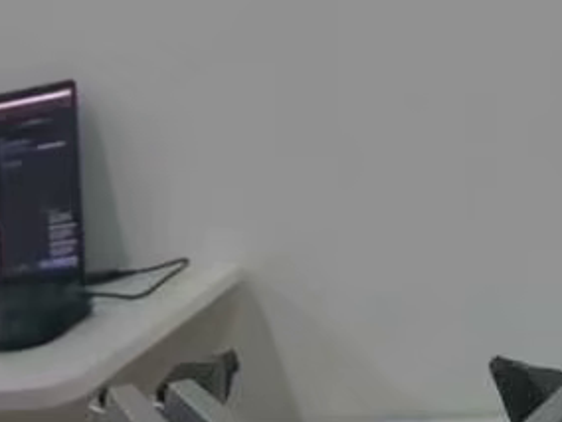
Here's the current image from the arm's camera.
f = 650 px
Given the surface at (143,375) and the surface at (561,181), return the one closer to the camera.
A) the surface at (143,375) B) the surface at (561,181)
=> B
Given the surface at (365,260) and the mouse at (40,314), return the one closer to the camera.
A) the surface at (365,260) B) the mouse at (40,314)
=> B
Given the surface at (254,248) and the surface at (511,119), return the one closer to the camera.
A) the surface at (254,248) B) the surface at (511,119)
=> B
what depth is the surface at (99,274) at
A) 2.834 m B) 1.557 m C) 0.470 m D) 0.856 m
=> D
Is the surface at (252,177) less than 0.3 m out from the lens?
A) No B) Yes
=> A
